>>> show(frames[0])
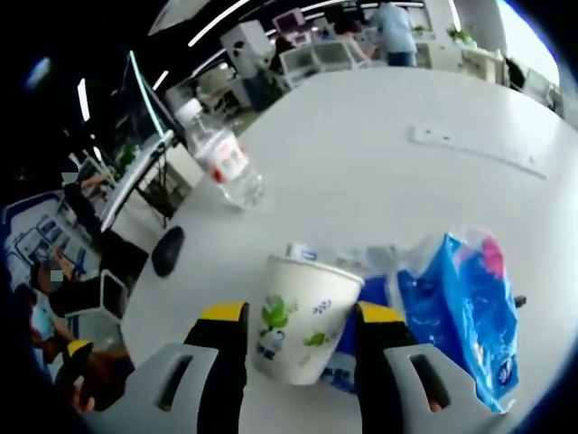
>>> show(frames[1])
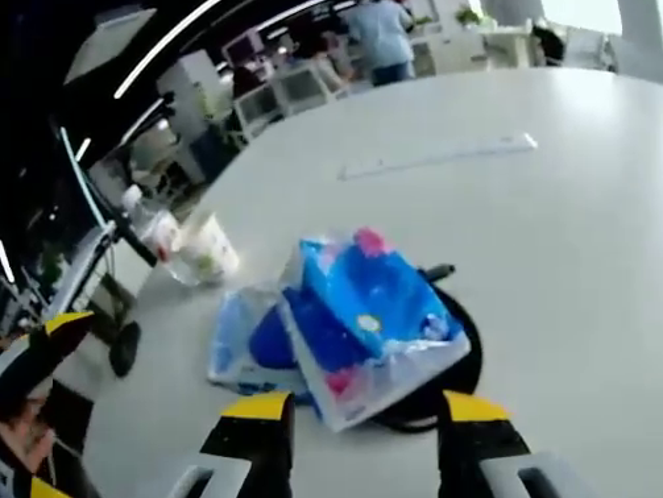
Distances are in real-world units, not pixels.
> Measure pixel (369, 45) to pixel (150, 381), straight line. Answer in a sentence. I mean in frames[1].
I'd say 2.569 metres.
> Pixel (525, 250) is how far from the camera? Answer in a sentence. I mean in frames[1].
I'd estimate 0.203 metres.
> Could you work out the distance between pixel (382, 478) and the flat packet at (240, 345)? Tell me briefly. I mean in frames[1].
0.183 metres or so.
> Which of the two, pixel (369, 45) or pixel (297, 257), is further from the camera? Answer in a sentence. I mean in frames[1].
The farther one is pixel (369, 45).
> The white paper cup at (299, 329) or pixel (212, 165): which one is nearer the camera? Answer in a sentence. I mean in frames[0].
The white paper cup at (299, 329) is nearer.
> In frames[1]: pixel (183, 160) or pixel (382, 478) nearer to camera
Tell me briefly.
Looks like pixel (382, 478).
